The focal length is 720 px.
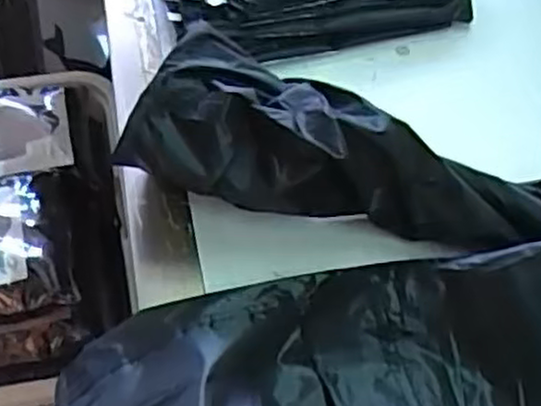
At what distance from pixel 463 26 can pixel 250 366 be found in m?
0.435

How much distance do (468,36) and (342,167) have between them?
299 mm

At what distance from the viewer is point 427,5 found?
72.3 cm

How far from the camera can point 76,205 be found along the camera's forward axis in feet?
3.429

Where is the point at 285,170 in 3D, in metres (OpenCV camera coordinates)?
(0.011, -0.024, 0.513)

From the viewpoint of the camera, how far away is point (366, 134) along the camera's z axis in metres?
0.519

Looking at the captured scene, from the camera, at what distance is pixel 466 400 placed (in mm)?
501

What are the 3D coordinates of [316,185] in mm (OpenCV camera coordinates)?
(33, -14, 527)

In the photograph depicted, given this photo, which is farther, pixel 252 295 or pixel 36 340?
pixel 36 340

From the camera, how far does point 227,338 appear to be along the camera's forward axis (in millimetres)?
485

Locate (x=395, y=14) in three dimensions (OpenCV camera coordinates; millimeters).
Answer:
(124, -188, 714)

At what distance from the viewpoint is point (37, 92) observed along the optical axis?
3.741ft

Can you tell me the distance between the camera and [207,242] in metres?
0.570

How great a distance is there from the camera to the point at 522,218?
1.796 feet

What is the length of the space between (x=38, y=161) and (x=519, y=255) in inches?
29.82

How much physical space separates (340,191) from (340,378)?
13.1 cm

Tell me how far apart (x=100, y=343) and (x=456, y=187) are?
0.927ft

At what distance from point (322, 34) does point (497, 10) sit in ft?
0.634

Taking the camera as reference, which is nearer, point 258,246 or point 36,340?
point 258,246

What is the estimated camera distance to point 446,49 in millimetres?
728
